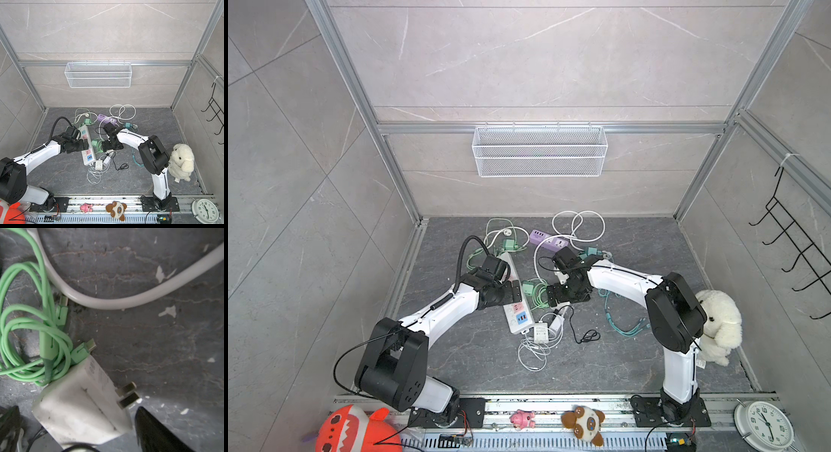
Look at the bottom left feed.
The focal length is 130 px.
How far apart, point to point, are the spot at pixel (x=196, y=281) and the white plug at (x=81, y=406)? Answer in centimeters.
My estimate is 10.7 centimeters.
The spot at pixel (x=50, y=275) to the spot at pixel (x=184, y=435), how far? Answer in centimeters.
Somewhere around 17.0 centimeters.
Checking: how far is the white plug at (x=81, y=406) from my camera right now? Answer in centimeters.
Roughly 8.2 centimeters from the viewpoint.
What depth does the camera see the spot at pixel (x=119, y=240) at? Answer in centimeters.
8.7 centimeters or so.
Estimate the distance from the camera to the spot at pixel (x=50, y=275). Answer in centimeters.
It's 8.6 centimeters away.
